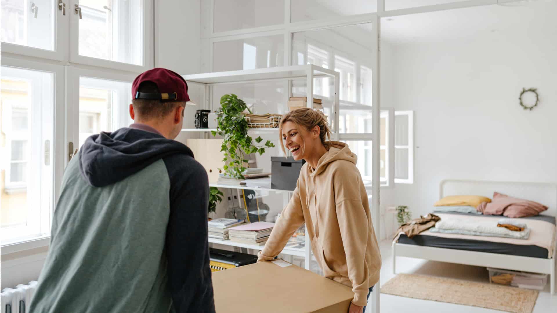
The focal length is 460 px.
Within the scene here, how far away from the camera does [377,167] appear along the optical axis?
3.18 meters

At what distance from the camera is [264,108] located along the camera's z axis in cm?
347

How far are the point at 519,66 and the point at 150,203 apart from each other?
265 inches

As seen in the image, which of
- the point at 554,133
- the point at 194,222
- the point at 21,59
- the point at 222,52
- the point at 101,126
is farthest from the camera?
the point at 554,133

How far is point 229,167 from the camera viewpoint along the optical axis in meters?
3.23

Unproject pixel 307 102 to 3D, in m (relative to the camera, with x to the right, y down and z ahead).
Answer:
(0.17, -0.33, 2.75)

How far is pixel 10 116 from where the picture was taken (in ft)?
8.50

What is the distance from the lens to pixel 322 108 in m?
3.06

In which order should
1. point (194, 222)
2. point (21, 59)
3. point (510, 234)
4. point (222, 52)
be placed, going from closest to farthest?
point (194, 222) → point (21, 59) → point (222, 52) → point (510, 234)

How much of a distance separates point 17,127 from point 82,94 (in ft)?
1.58

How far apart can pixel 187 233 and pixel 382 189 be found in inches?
242

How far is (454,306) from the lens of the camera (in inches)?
159

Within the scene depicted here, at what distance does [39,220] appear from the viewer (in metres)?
2.76

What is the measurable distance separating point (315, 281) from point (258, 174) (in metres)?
1.62

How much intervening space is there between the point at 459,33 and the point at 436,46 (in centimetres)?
46

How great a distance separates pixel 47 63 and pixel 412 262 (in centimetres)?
460

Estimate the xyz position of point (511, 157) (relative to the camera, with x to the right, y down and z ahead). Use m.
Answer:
(3.37, 0.02, 6.58)

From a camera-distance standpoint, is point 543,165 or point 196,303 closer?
point 196,303

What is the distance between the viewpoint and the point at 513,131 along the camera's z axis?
6.59 meters

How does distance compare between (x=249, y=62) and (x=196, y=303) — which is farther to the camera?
(x=249, y=62)

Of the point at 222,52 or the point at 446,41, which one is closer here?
the point at 222,52

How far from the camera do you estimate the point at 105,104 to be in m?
3.18

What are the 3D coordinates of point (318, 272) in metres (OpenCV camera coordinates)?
(0.26, 0.77, 3.04)
